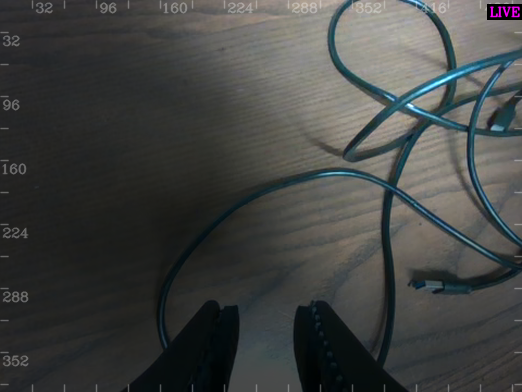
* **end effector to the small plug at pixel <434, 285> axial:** 4.4 inches
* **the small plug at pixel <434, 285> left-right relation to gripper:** Right
